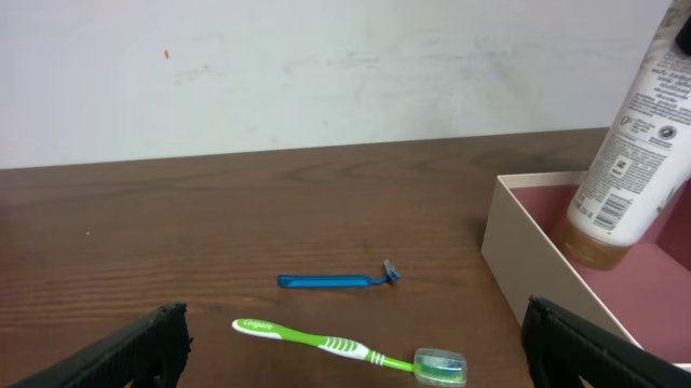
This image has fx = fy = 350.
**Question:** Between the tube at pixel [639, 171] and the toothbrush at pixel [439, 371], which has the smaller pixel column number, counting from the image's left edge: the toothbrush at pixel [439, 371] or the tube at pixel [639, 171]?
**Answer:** The toothbrush

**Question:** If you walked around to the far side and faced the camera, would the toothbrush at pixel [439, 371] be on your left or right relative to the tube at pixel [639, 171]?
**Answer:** Right

